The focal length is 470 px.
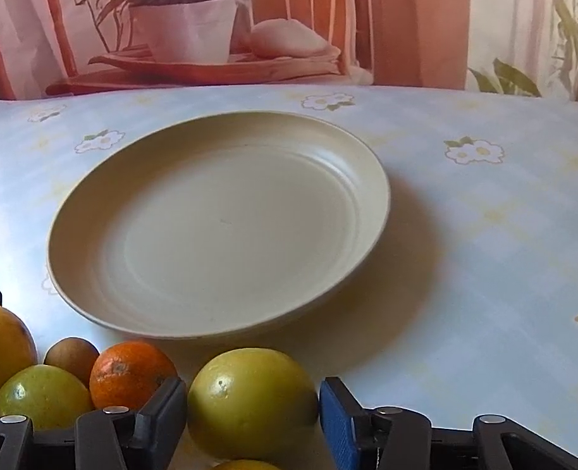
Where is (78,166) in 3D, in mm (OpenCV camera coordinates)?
(-174, -60, 365)

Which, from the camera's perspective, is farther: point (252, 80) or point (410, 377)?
point (252, 80)

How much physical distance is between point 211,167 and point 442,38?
33.0 cm

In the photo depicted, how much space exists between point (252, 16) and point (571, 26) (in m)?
0.362

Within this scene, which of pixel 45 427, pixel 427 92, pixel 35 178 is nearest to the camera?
pixel 45 427

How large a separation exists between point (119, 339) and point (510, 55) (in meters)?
0.494

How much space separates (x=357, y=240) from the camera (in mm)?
244

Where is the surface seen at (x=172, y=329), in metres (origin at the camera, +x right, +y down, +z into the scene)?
(-0.057, 0.046, 0.223)

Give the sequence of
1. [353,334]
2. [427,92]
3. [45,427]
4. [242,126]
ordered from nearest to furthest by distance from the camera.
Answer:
[45,427] < [353,334] < [242,126] < [427,92]

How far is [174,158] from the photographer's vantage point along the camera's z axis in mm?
330

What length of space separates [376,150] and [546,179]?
124 mm

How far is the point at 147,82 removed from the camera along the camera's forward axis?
1.955ft

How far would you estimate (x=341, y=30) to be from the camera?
19.52 inches

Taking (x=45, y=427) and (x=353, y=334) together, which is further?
(x=353, y=334)

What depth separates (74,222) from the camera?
0.273 meters

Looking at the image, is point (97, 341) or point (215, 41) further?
point (215, 41)

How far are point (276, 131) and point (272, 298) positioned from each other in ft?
0.459

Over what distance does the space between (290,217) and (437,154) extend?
125mm

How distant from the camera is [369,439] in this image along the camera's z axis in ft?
0.310

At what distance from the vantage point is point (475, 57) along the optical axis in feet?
1.600

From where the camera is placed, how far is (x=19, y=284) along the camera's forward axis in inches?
10.48

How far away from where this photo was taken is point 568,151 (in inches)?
12.55

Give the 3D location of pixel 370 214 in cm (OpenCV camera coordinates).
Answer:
(4.4, -1.1, 25.1)
